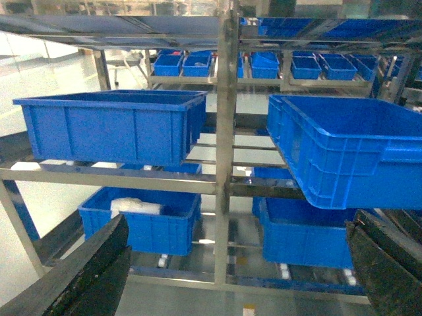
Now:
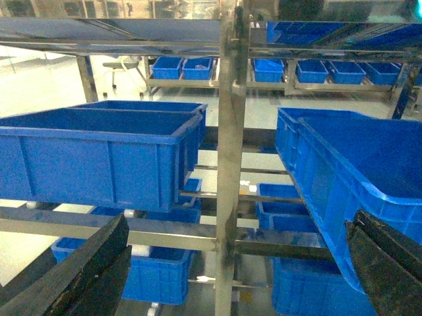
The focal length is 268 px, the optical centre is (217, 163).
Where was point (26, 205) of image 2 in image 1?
[65, 163]
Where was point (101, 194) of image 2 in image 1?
[126, 152]
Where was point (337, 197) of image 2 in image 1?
[305, 146]
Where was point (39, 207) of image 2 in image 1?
[77, 164]
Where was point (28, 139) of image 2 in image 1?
[70, 109]
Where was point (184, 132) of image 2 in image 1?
[191, 105]
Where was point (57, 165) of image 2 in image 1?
[92, 130]
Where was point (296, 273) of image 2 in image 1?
[281, 224]
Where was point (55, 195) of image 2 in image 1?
[89, 154]
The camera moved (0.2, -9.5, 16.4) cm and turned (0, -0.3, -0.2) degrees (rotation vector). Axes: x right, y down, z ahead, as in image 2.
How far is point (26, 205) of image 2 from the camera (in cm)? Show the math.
Same point in image 1: (65, 163)
Lens distortion: small
Corrected for the turn = (65, 163) rotated by (0, 0.3, 0.2) degrees = (67, 162)
Disparity in y = 162 − 205 = -43 px
Pixels from centre = 162 − 163 = -1 px
Depth = (focal length × move down − pixels from centre × move ahead) ÷ disparity = (268 × (-9.5) − (-1) × 16.4) ÷ (-43) = (-2546 − (-16.4)) ÷ (-43) = -2529.6 ÷ (-43) = 58.8 cm
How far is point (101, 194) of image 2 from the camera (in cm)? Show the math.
Same point in image 1: (126, 152)
Lens distortion: small
Corrected for the turn = (126, 152) rotated by (0, 0.3, 0.2) degrees = (128, 152)
Disparity in y = 152 − 194 = -42 px
Pixels from centre = 152 − 163 = -11 px
Depth = (focal length × move down − pixels from centre × move ahead) ÷ disparity = (268 × (-9.5) − (-11) × 16.4) ÷ (-42) = (-2546 − (-180.4)) ÷ (-42) = -2365.6 ÷ (-42) = 56.3 cm
